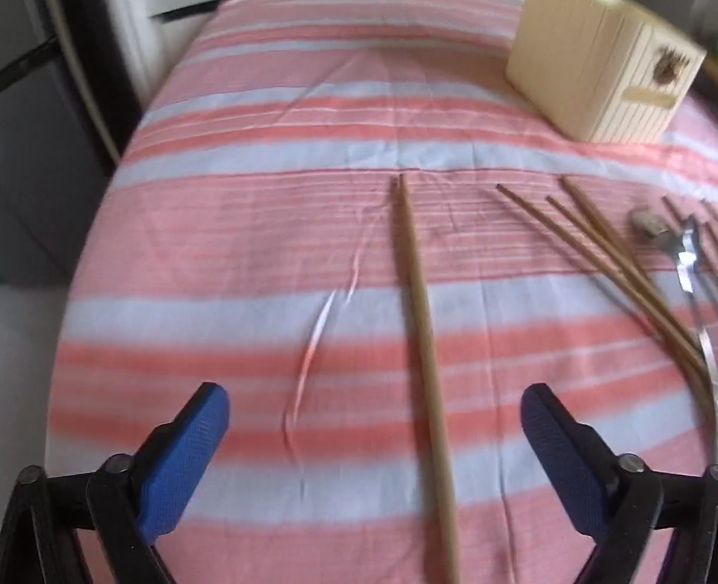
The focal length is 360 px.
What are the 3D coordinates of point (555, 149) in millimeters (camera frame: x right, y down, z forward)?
(150, -109, 235)

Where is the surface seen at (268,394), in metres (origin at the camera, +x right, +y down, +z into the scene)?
(-0.039, 0.044, 0.148)

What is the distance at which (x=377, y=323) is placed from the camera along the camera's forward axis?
6.48 inches

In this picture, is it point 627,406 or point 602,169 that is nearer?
point 627,406

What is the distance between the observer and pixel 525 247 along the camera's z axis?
0.19 metres

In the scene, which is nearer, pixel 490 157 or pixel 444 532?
pixel 444 532

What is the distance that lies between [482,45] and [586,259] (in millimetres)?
295

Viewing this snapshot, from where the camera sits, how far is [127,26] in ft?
1.26

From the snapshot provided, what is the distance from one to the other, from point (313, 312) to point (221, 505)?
0.10 meters

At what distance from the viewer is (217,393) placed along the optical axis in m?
0.10

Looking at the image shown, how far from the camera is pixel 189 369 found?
15.1cm

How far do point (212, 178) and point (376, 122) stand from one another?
0.388ft

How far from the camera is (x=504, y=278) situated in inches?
7.00

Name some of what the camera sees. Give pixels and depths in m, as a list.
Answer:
- cream utensil box (601, 66): 0.184 m
- single wooden chopstick (427, 383): 0.151 m

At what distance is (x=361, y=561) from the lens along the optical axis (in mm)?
113

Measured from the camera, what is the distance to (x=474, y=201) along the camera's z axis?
0.664ft

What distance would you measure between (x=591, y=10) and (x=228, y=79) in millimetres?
305

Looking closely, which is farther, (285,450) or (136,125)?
(136,125)
